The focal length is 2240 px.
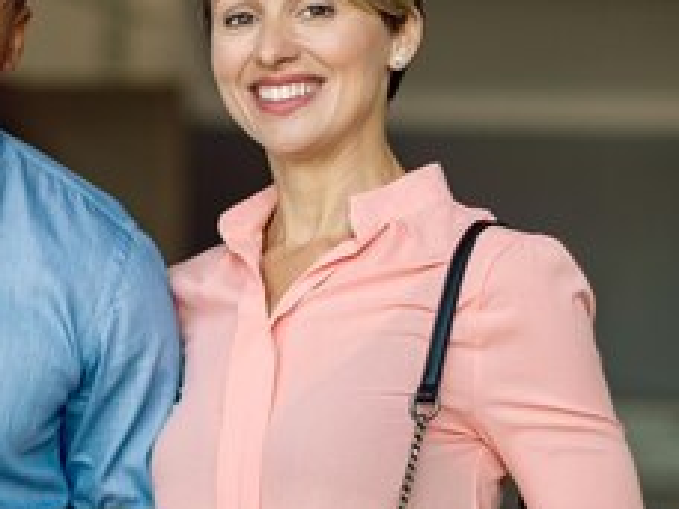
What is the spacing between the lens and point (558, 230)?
1090 cm

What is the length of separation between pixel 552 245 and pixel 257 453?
10.6 inches

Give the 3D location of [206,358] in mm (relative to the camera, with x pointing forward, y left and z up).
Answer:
(1775, 105, -83)

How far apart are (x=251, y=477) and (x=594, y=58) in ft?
30.4

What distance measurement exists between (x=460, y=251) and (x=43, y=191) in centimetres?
42

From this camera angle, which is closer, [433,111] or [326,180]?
[326,180]

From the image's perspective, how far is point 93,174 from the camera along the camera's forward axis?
7219mm

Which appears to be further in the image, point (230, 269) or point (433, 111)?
point (433, 111)

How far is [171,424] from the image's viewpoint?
1761mm

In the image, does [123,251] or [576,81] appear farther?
[576,81]

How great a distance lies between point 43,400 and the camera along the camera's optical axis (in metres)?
1.80

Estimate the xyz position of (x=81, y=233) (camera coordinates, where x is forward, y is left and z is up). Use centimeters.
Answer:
(187, 21, 2)

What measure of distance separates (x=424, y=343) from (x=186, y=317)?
0.28m

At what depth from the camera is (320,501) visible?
163 centimetres

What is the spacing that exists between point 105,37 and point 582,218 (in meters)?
3.52

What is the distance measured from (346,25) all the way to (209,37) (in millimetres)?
138

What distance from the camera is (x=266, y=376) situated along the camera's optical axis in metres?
1.67

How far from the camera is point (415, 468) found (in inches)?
63.8

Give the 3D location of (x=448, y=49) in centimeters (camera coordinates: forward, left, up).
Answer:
(1077, -52, 98)

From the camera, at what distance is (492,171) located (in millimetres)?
10752

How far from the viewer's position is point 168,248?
726cm
